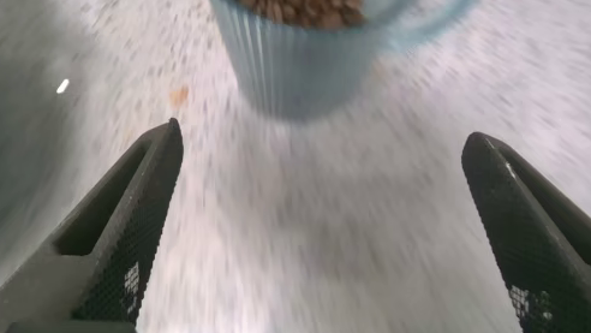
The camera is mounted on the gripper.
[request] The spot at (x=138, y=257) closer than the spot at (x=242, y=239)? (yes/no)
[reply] yes
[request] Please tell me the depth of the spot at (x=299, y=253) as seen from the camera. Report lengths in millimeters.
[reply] The spot at (x=299, y=253) is at a depth of 213mm.
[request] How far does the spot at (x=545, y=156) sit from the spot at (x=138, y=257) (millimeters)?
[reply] distance from the spot at (x=138, y=257) to the spot at (x=545, y=156) is roughly 240mm
